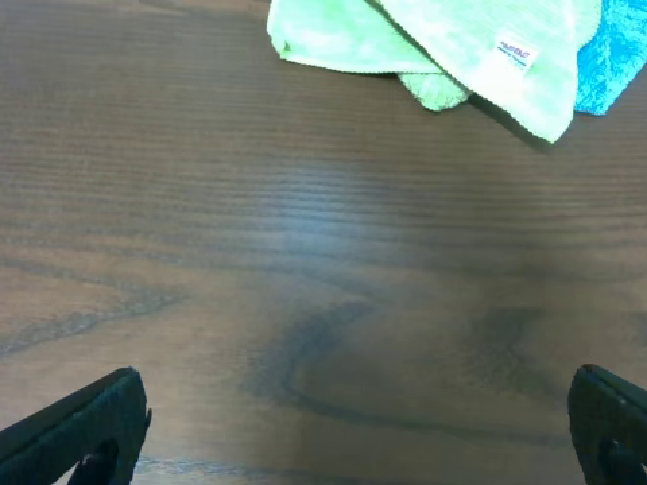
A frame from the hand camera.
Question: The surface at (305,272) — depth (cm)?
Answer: 19.6

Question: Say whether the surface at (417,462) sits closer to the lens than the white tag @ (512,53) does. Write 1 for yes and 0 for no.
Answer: 1

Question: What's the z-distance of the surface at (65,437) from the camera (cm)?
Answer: 7.3

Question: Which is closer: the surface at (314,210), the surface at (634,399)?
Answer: surface at (634,399)

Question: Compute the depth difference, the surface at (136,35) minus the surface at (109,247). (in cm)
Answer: 6.0

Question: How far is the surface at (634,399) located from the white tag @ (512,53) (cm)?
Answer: 18.6

